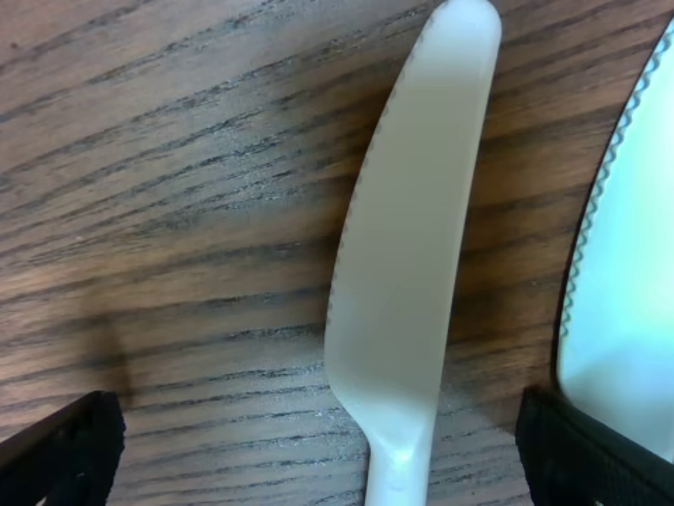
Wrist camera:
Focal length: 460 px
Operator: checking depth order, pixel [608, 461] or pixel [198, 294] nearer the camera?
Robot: The nearer one is pixel [608, 461].
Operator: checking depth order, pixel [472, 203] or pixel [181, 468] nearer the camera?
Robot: The nearer one is pixel [472, 203].
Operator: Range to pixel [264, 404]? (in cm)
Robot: It's about 10cm away.
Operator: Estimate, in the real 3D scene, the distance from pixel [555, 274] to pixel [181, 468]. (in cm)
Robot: It comes to 9cm.
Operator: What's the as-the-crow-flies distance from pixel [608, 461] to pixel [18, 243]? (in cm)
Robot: Roughly 11cm.
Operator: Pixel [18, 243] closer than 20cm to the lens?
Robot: Yes
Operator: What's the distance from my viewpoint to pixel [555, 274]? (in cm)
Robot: Maybe 9cm.
